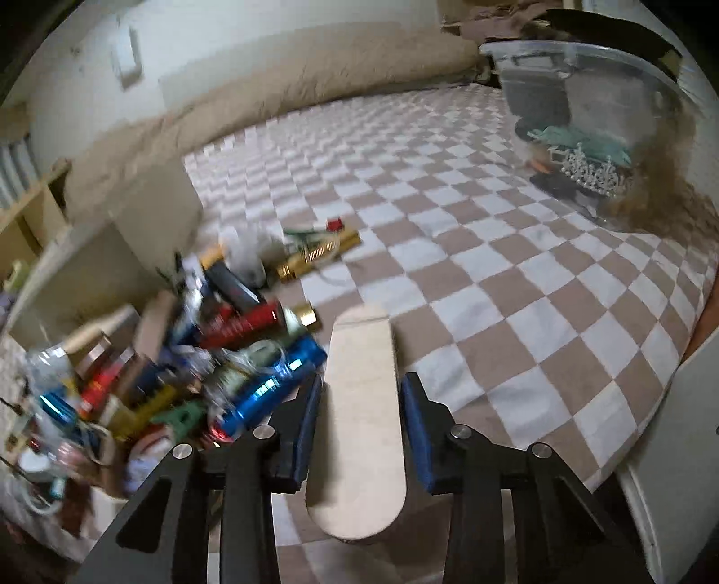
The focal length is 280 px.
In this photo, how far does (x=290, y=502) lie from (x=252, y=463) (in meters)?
0.082

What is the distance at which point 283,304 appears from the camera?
0.213 m

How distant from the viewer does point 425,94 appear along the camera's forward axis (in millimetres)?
709

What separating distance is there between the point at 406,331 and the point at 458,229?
125 mm

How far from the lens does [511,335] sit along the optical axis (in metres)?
0.154

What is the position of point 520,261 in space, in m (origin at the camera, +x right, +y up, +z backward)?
(0.128, 0.038, -0.197)

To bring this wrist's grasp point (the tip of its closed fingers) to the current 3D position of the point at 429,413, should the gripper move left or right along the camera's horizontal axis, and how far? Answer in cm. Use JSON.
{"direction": "right", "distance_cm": 2.2}

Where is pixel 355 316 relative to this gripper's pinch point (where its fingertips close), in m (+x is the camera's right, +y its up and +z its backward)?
(-0.005, 0.032, -0.040)

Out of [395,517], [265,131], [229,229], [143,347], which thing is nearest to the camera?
[395,517]

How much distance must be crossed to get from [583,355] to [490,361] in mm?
69

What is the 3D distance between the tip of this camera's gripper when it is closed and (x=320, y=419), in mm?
33

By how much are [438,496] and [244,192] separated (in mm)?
450

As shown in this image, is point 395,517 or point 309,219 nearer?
point 395,517

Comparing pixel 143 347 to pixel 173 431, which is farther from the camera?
pixel 143 347

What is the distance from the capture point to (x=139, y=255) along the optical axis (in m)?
0.189

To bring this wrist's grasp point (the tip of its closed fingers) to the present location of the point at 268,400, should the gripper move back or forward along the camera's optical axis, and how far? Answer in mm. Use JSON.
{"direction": "forward", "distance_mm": 22}

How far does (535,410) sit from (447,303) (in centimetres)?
9.2

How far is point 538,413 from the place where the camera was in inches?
4.74

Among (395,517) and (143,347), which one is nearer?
(395,517)

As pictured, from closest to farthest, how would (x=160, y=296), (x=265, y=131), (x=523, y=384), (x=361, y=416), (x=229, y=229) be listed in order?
(x=361, y=416) < (x=523, y=384) < (x=160, y=296) < (x=229, y=229) < (x=265, y=131)

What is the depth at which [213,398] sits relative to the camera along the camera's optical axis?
0.493ft

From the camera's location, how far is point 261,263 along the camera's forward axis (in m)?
0.217

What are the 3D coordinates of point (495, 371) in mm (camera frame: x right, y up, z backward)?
(75, -36, -141)

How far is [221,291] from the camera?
0.214 metres

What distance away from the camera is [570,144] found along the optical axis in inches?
8.12

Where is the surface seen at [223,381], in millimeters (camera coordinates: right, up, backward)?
(-89, -46, -158)

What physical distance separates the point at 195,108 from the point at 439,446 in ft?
3.938
